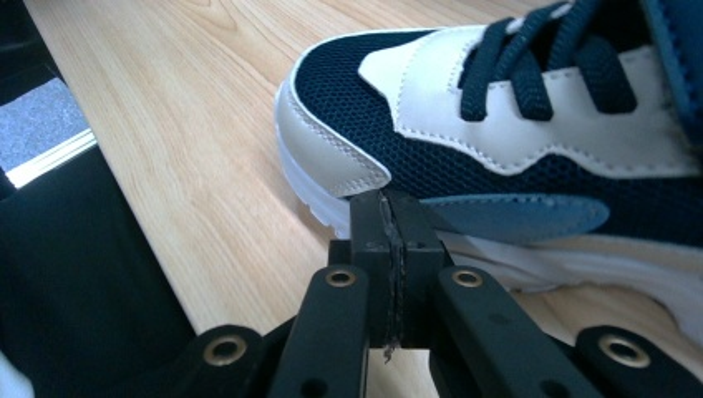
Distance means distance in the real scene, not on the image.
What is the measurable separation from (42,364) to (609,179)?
28.5 cm

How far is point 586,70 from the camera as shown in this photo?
0.277 ft

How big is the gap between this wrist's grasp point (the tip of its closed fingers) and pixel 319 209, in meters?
0.035

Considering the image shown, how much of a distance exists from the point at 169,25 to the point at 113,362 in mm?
210

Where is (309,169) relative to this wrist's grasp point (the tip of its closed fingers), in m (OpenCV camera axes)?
(-0.024, -0.019, 0.020)

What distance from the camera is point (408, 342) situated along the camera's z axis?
7.8cm

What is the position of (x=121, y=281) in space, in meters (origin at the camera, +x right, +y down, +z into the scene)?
(-0.150, 0.053, 0.234)

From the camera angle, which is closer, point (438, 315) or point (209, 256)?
point (438, 315)

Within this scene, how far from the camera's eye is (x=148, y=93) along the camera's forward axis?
19.8cm

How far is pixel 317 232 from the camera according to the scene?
5.58 inches

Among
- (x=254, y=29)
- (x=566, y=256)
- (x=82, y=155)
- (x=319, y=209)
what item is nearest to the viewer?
(x=566, y=256)

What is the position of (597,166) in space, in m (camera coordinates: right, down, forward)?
(0.059, -0.008, 0.085)

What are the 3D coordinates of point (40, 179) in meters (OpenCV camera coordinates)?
(-0.252, -0.016, 0.290)

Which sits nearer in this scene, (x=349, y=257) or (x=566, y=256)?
(x=349, y=257)

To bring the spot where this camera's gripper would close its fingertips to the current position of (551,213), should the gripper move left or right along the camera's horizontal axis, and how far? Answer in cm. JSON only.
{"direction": "right", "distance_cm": 4.4}

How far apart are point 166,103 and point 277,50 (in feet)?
0.222

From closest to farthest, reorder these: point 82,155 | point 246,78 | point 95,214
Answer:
point 246,78
point 95,214
point 82,155

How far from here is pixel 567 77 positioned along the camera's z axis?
0.088m

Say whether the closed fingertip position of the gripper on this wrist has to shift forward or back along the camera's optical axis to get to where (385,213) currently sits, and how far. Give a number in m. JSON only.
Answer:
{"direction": "back", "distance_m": 0.020}

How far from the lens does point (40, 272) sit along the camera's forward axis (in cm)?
23.7

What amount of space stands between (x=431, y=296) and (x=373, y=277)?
0.013 m

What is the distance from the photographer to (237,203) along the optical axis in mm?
154

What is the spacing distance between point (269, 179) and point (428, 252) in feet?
0.329

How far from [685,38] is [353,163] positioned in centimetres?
8.1

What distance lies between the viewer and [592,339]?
0.181 ft

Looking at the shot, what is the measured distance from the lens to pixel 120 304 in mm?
226

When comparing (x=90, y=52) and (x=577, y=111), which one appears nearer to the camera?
(x=577, y=111)
